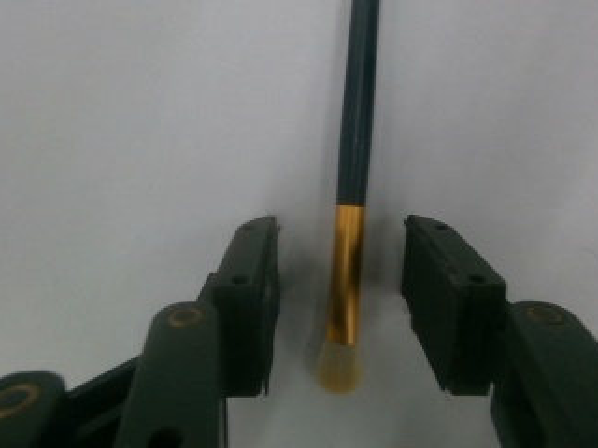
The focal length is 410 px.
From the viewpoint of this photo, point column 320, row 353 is 4.4 in away.
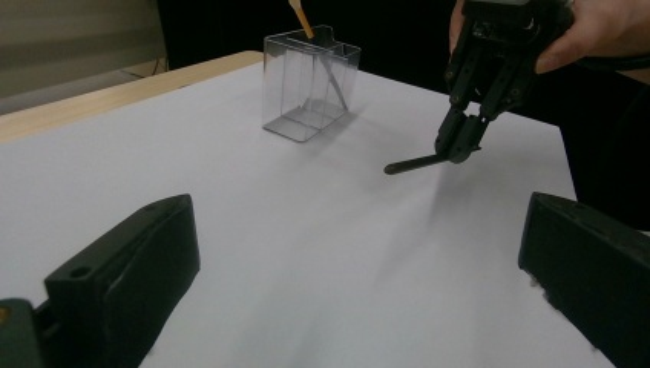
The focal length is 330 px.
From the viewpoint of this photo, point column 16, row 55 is 45.6 in away.
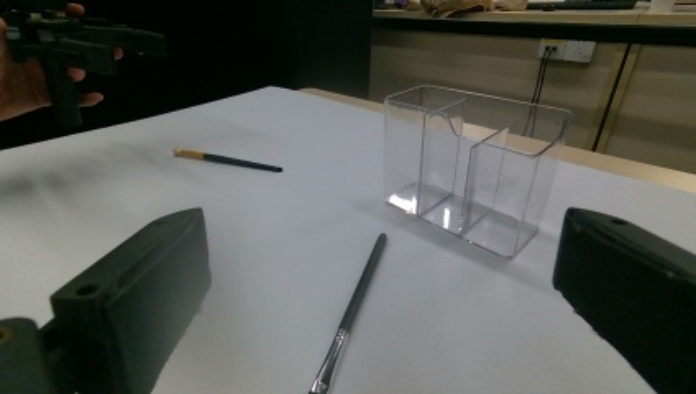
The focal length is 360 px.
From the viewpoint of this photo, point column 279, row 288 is 9.8 in away.
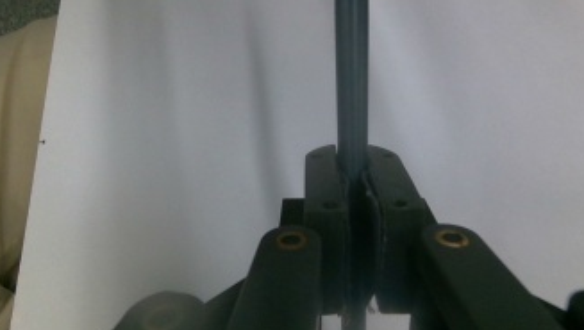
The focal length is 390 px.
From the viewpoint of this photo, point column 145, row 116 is 7.9 in away.
